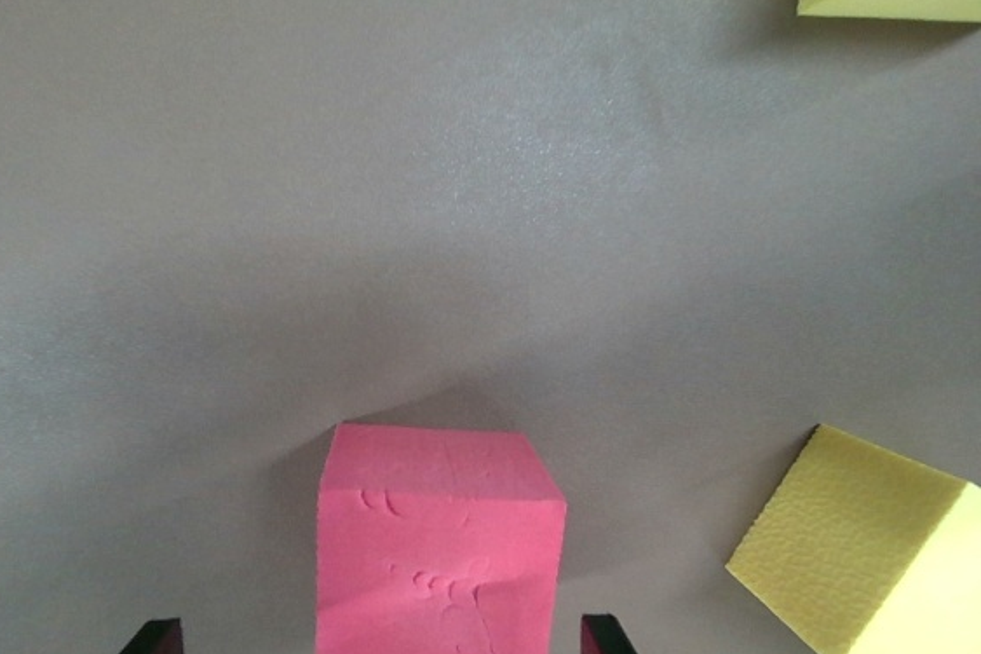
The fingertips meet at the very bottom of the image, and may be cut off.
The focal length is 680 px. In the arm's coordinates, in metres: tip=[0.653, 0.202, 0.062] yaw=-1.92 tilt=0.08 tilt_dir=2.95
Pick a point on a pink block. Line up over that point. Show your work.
Pink block: pixel (441, 520)
Spot straight below the gripper: (384, 610)
Error right in the image ~ 0.015 m
Error up in the image ~ 0.024 m
Image right, in the arm's axes = (cos(yaw), sin(yaw)) = (cos(-1.92), sin(-1.92)) = (-0.342, -0.940)
Image up, in the arm's axes = (-sin(yaw), cos(yaw)) = (0.940, -0.342)
Move = error right * image right + error up * image up = 0.015 * (-0.342, -0.940) + 0.024 * (0.940, -0.342) = (0.017, -0.022) m
Target = tip + move = (0.653, 0.202) + (0.017, -0.022) = (0.670, 0.180) m
Length of the move = sqrt(0.017**2 + (-0.022)**2) = 0.028 m
Lined up already (within 0.02 m)? 0.028 >= 0.02, so no
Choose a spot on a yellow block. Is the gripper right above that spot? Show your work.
Yellow block: pixel (859, 553)
Spot straight below the gripper: (384, 610)
Error right in the image ~ 0.136 m
Error up in the image ~ 0.004 m
Image right, in the arm's axes = (cos(yaw), sin(yaw)) = (cos(-1.92), sin(-1.92)) = (-0.342, -0.940)
Image up, in the arm's axes = (-sin(yaw), cos(yaw)) = (0.940, -0.342)
Move = error right * image right + error up * image up = 0.136 * (-0.342, -0.940) + 0.004 * (0.940, -0.342) = (-0.043, -0.129) m
Target = tip + move = (0.653, 0.202) + (-0.043, -0.129) = (0.610, 0.073) m
Length of the move = sqrt((-0.043)**2 + (-0.129)**2) = 0.136 m
Lined up (within 0.02 m)? 0.136 >= 0.02, so no
